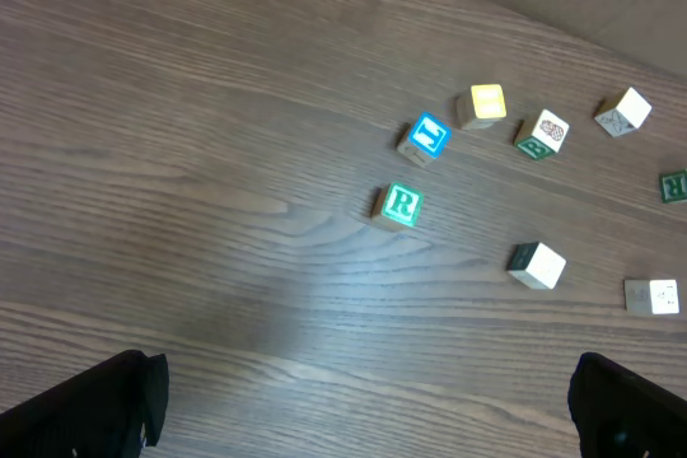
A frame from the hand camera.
> What would you say the width of the green-edged cube near 396,210 is? Use inches.
1.4
> In the real world, how wide is the blue-lettered cube near 424,140? Use inches.
1.3
